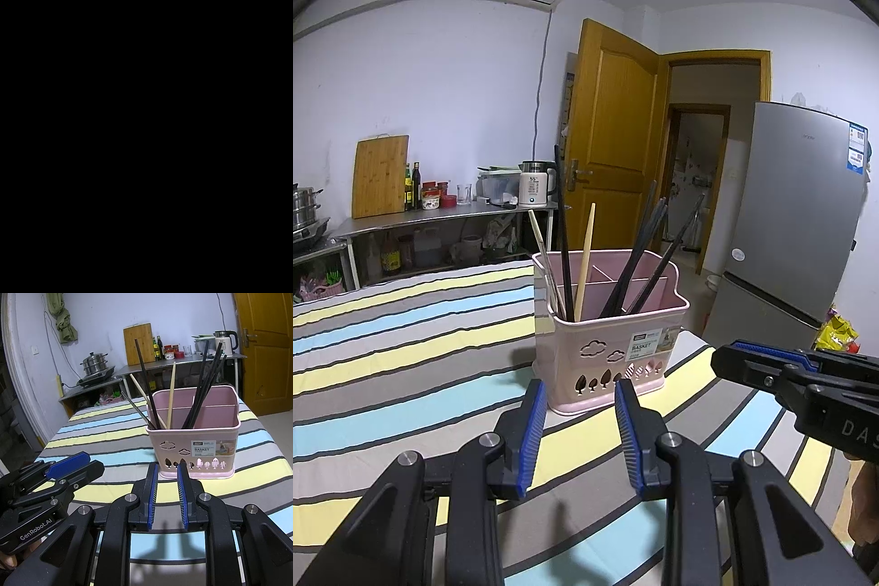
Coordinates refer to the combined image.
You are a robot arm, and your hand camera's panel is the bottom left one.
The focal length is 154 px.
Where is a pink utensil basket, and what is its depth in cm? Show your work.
Location: (192, 446)
Edges: (148, 432), (238, 431)
Apparent size = √((238 − 148)² + (432 − 431)²) = 90 px
True size ≈ 13.7 cm
Depth = focal length × true size ÷ apparent size = 154 × 13.7 ÷ 90 = 23.4 cm
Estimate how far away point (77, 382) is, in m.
1.593
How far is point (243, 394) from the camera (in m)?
1.430
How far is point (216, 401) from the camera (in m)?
0.276
